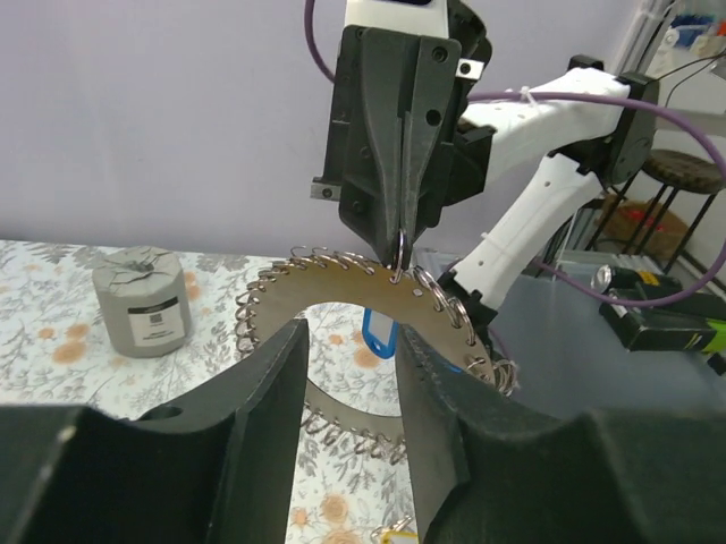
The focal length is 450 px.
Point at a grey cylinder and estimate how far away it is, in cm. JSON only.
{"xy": [137, 280], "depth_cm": 55.2}
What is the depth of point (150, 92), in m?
0.664
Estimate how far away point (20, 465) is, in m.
0.031
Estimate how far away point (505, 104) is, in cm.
40.6
